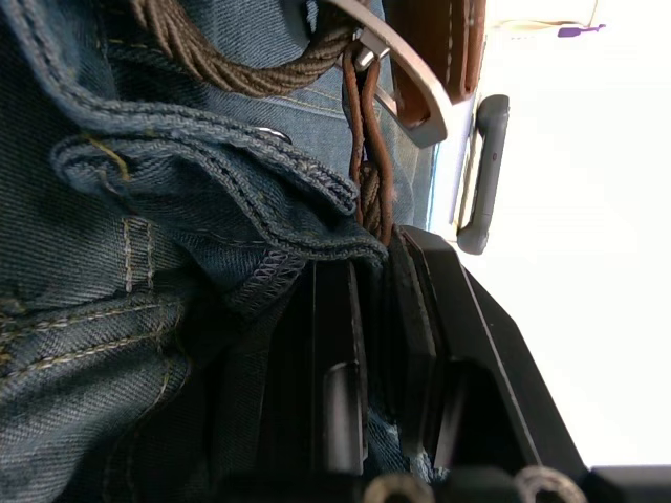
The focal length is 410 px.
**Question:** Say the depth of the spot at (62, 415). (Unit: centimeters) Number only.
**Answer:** 7.4

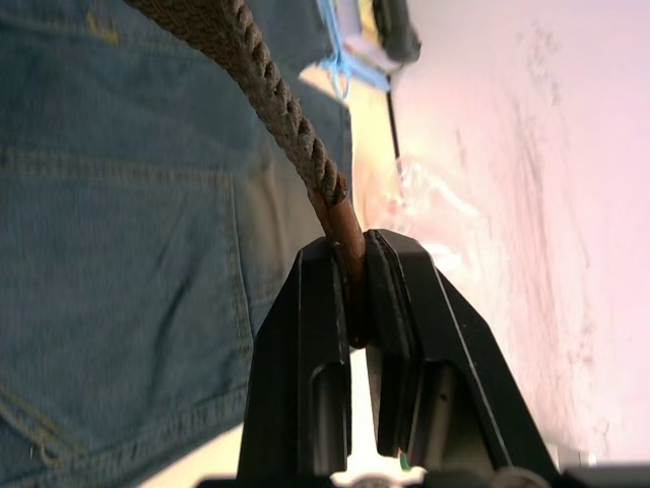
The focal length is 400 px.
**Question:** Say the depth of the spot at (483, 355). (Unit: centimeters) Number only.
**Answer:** 6.1

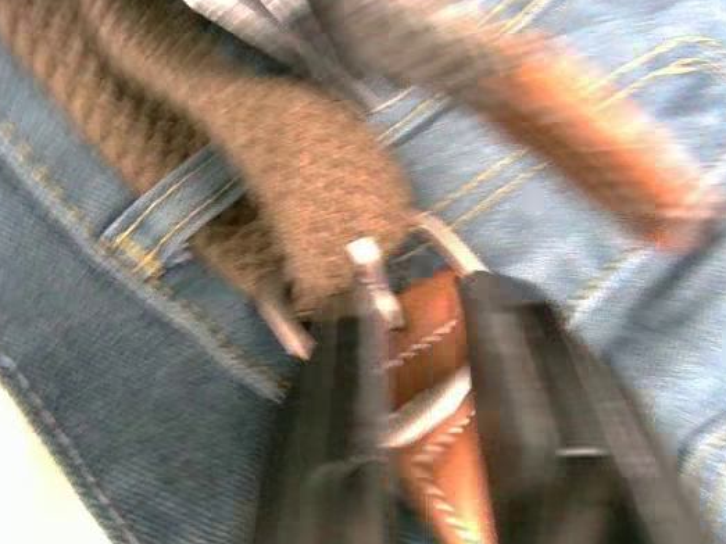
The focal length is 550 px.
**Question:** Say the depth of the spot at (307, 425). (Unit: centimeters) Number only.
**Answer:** 6.5

